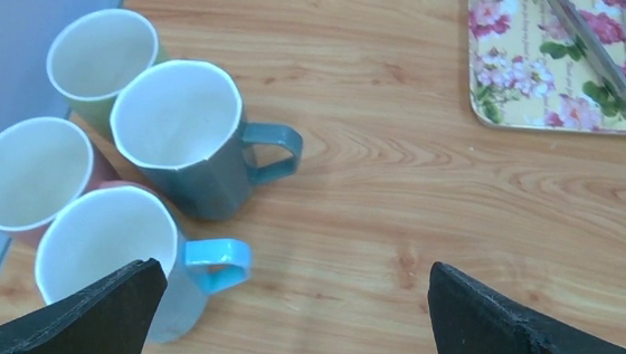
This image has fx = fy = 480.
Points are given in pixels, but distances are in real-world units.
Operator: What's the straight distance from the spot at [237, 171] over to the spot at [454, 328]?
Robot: 221 mm
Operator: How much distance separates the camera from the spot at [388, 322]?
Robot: 342 mm
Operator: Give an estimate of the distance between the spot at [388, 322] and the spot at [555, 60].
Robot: 271 mm
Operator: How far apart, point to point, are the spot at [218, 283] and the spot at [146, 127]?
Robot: 116 mm
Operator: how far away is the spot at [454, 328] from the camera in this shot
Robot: 125 mm
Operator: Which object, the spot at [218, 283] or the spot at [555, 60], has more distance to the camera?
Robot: The spot at [555, 60]
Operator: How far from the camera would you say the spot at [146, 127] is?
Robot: 327 mm
